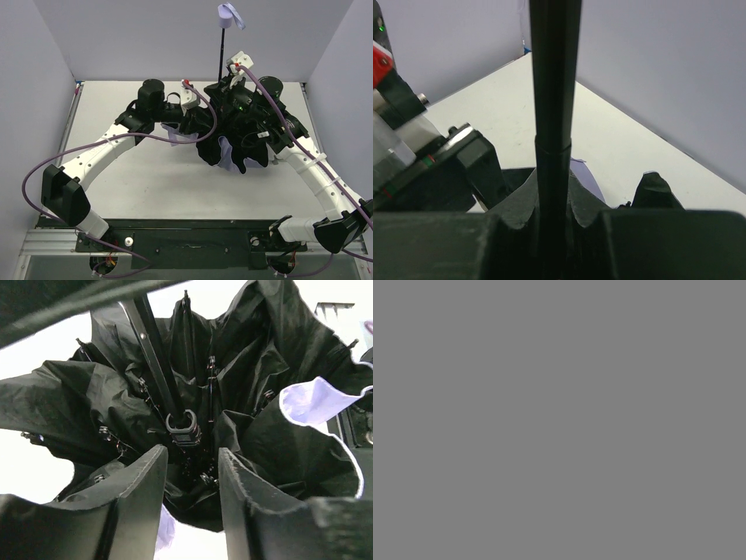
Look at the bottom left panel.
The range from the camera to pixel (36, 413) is 7.9 inches.
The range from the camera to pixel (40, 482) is 18.5 inches.
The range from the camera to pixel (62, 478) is 18.5 inches.
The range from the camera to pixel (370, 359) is 14.2 inches.
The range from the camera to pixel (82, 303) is 2.5 inches.
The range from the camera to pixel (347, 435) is 17.8 inches.
